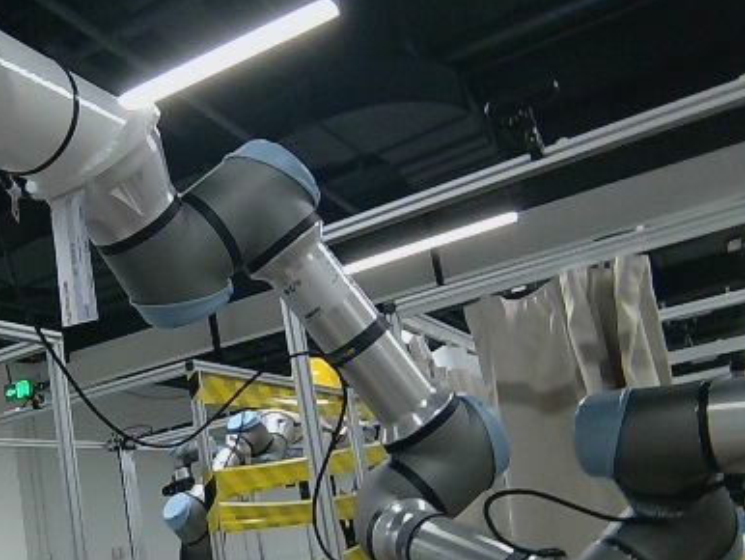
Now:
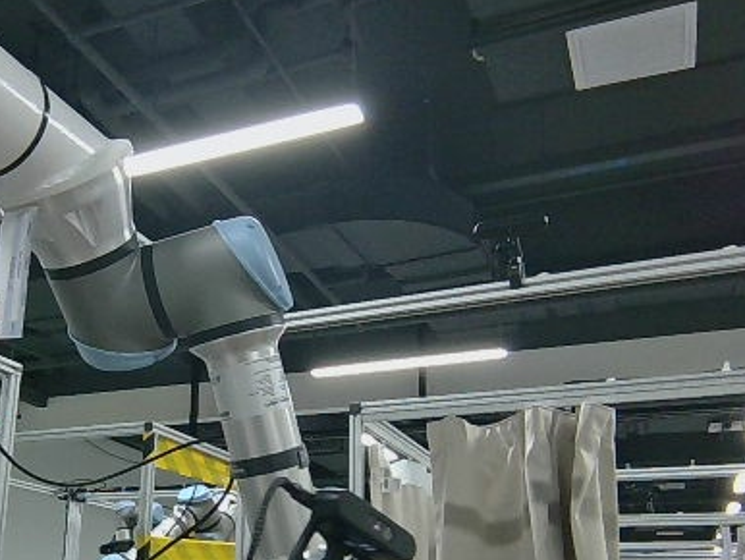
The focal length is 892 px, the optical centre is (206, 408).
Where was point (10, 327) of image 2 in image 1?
[84, 310]
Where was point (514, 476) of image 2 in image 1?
[559, 342]
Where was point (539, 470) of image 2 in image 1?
[584, 331]
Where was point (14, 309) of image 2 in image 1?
[84, 293]
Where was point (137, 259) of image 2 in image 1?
[181, 215]
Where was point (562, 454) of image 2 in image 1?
[604, 311]
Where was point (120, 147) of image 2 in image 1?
[148, 113]
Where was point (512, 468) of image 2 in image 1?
[556, 334]
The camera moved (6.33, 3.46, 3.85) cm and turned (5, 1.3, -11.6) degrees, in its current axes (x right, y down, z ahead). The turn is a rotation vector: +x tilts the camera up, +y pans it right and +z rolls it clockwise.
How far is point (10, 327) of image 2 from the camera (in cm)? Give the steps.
In image 1: (84, 310)
Lens distortion: small
With the camera's turn undone = (84, 310) rotated by (-5, -1.3, 11.6) degrees = (79, 363)
Parallax in x = 79 - 10 = 69 px
Pixels from centre = 79 - 206 = -127 px
Depth = (focal length * move right - pixels from centre * move ahead) / parallax = (892 * 6.33 - (-127) * 3.85) / 69 = (5646.36 - (-488.95)) / 69 = 6135.31 / 69 = 88.9 cm
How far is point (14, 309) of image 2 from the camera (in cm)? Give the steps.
In image 1: (84, 293)
Lens distortion: small
With the camera's turn undone = (84, 293) rotated by (-5, -1.3, 11.6) degrees = (82, 347)
Parallax in x = 82 - 14 = 68 px
Pixels from centre = 82 - 206 = -124 px
Depth = (focal length * move right - pixels from centre * move ahead) / parallax = (892 * 6.33 - (-124) * 3.85) / 68 = (5646.36 - (-477.4)) / 68 = 6123.76 / 68 = 90.1 cm
